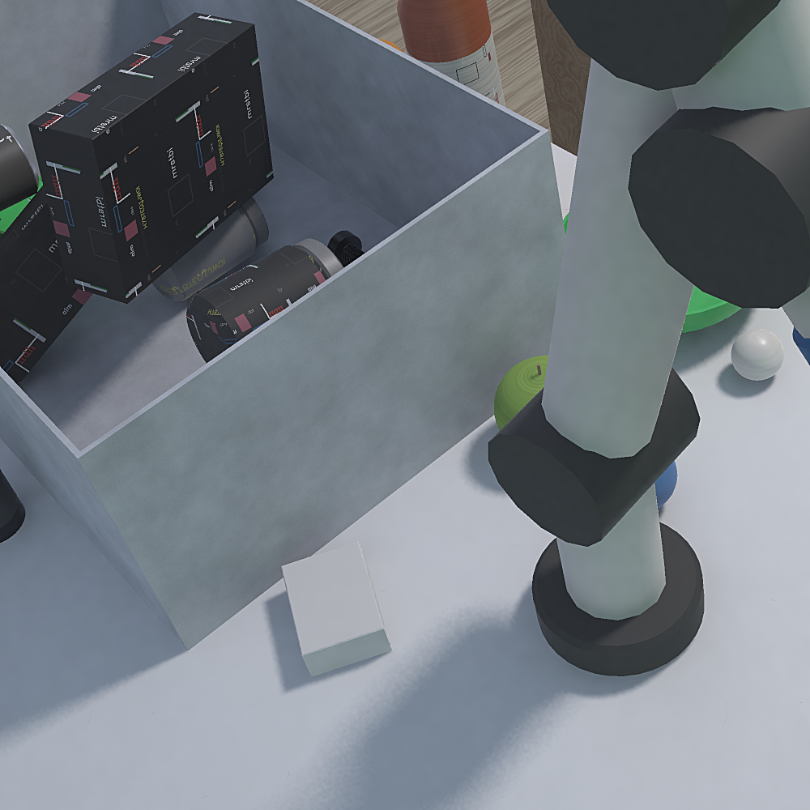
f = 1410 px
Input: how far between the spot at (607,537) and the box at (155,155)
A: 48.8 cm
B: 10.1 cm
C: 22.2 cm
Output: A: 48.8 cm
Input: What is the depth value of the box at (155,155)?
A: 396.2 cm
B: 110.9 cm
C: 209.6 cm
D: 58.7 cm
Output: B: 110.9 cm
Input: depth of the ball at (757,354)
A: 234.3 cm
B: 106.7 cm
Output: B: 106.7 cm
